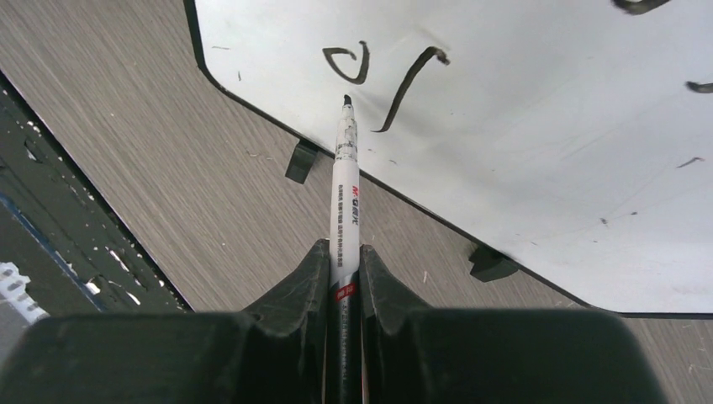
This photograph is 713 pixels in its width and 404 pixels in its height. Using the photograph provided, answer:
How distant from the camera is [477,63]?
119 mm

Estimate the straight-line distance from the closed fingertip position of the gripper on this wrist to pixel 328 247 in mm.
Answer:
16

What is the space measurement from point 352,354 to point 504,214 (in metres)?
0.124

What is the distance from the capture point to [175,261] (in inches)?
11.01

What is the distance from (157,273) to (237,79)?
17.6 cm

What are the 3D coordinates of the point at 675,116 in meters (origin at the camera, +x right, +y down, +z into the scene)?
(0.094, -0.026, 0.105)

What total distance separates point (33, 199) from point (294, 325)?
12.00 inches

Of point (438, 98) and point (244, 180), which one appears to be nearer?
point (438, 98)

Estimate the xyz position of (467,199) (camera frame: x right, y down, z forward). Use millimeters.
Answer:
(62, -4, 193)

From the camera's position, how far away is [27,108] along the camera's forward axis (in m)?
0.248

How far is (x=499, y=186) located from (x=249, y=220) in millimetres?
173

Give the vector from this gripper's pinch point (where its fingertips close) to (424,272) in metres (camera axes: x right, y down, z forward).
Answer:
(0.056, 0.030, 0.119)

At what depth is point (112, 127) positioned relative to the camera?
24.9 centimetres

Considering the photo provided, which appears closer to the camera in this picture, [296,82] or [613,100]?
[613,100]

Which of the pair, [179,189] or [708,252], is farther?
[179,189]

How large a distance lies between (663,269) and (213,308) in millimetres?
290

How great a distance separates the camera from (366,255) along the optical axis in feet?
0.409

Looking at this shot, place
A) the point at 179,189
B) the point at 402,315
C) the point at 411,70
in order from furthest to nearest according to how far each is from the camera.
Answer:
the point at 179,189
the point at 411,70
the point at 402,315

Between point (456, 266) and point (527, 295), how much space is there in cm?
5.8

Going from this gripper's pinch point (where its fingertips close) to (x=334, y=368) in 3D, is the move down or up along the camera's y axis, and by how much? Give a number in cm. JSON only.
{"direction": "down", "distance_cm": 2.7}

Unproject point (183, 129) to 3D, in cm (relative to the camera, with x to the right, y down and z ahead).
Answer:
(-11.5, -5.3, 24.6)

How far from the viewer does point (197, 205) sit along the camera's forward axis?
264 mm

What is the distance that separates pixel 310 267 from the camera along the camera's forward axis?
0.370ft

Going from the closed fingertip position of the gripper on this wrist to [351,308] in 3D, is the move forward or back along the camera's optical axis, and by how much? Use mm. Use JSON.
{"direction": "back", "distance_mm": 41}

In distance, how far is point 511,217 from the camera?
0.190m

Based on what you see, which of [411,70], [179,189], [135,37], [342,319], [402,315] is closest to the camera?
[402,315]

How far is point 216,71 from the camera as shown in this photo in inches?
7.78
